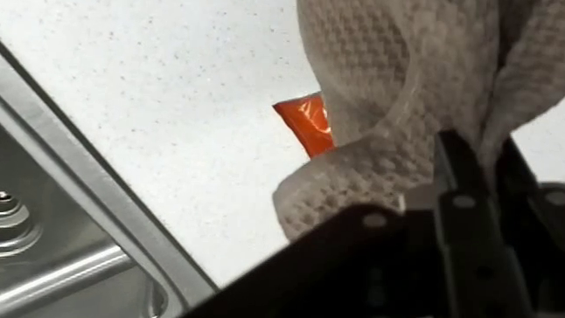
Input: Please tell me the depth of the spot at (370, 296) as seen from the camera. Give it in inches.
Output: 4.9
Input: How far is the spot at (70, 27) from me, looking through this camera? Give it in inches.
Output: 20.2
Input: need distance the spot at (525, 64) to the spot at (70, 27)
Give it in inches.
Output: 17.3
